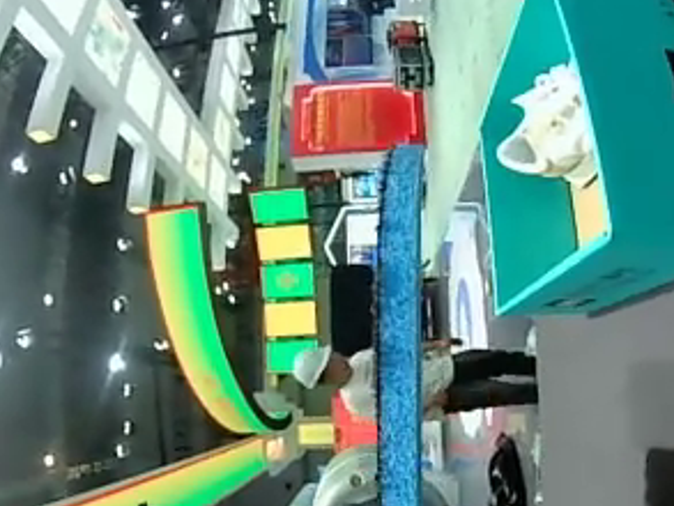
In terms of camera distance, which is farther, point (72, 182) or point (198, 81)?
point (198, 81)

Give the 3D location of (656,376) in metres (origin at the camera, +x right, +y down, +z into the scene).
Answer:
(0.342, 0.121, 0.430)

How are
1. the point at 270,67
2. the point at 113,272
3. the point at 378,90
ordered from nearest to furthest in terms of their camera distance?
1. the point at 113,272
2. the point at 378,90
3. the point at 270,67

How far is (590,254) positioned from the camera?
1.073ft

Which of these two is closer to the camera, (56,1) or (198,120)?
(56,1)

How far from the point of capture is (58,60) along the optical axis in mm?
5354

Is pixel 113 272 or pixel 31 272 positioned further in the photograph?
pixel 113 272

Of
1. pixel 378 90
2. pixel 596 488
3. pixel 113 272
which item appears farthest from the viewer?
pixel 378 90

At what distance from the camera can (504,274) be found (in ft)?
2.141

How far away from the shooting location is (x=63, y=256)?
6052 millimetres

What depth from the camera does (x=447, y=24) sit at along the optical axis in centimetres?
585.3

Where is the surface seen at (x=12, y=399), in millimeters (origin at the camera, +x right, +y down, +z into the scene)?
(-4178, 1563, 4979)

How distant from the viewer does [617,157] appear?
1.000ft

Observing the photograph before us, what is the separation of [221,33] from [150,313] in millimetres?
5123

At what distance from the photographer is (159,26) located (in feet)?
24.778

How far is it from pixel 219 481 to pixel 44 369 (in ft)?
11.914

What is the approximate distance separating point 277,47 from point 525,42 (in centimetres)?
935.9

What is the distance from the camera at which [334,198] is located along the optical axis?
843.7 cm

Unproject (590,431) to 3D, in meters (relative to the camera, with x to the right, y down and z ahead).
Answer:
(0.365, 0.249, 0.601)

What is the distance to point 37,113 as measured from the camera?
536.7 centimetres

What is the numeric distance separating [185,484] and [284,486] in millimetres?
1841

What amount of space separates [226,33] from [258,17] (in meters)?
1.100

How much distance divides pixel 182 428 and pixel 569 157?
848.1 cm
